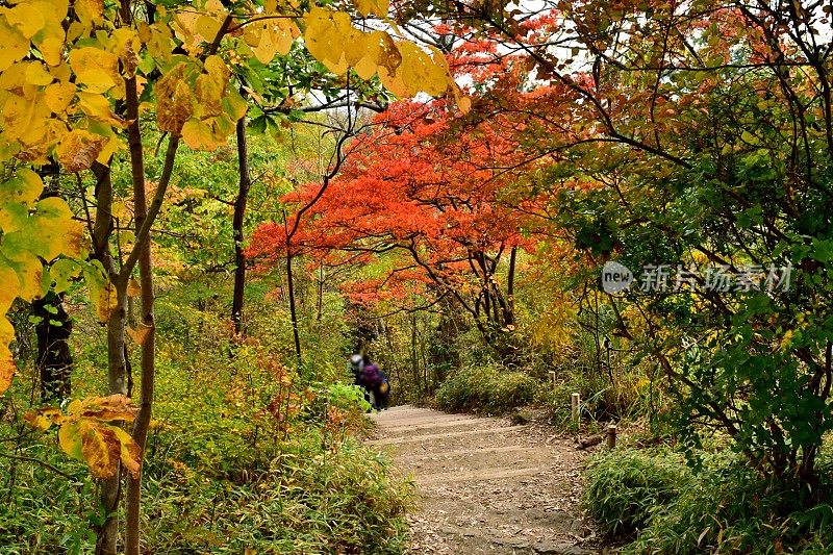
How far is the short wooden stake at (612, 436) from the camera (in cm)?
615.6
